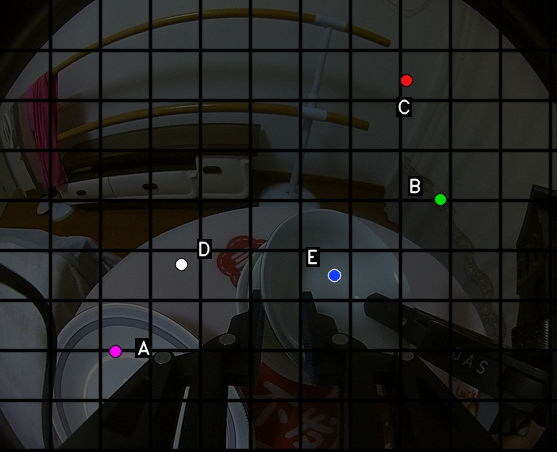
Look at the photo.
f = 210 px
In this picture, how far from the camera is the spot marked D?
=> approximately 239 mm
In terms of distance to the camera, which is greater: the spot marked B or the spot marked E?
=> the spot marked B
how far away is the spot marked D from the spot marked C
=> approximately 1470 mm
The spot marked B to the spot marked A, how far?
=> approximately 1286 mm
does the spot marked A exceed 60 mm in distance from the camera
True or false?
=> true
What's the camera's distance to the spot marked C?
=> approximately 872 mm
